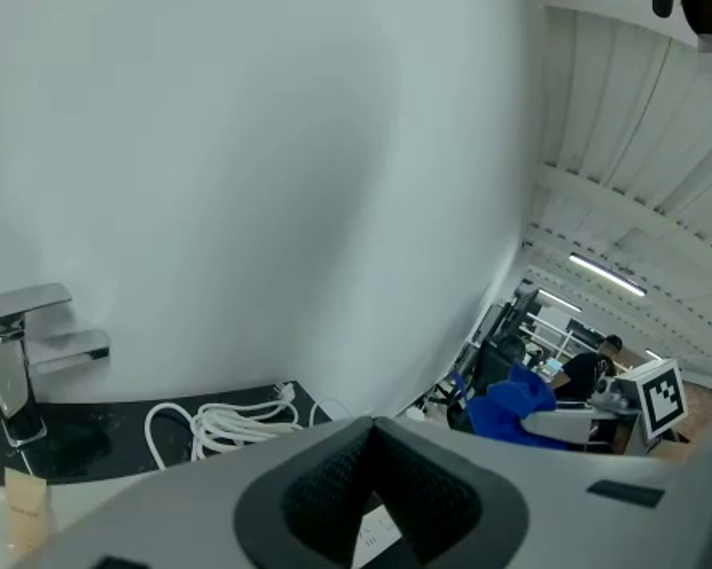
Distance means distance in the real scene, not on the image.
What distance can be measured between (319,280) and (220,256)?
0.982 ft

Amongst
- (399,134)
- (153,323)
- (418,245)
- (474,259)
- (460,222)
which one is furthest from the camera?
(474,259)

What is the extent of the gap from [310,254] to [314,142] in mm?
279

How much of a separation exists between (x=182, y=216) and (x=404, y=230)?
0.75m

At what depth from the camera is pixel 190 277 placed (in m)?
0.44

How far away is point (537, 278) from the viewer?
509.5cm

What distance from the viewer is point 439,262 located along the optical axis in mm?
1371

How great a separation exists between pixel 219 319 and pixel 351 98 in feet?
1.95

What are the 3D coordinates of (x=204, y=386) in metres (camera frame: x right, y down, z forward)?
(-0.396, 0.260, 0.553)

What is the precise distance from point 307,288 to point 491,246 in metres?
2.22

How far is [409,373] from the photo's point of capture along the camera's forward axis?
2059 millimetres

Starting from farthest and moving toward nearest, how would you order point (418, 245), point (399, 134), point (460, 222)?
point (460, 222) → point (418, 245) → point (399, 134)

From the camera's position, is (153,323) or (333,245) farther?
(333,245)

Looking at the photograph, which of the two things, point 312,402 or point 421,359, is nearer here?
point 312,402

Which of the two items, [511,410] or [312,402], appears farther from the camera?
[312,402]

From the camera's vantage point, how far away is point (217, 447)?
378 millimetres

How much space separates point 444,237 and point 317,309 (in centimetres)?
84.9

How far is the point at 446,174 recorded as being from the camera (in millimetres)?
970

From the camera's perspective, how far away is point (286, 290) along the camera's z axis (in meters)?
0.64

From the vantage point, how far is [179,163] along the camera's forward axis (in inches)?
13.23

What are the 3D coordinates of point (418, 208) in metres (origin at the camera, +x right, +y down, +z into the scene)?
(0.249, -0.310, 0.934)

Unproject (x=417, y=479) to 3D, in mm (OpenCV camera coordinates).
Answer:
(20, 68, 68)

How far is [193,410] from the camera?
0.49 metres
